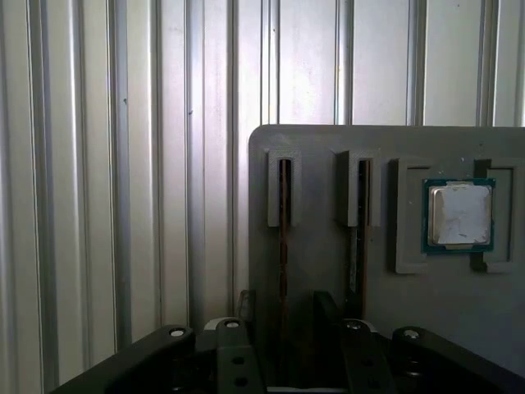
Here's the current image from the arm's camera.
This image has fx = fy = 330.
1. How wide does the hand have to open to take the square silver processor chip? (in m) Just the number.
0.032
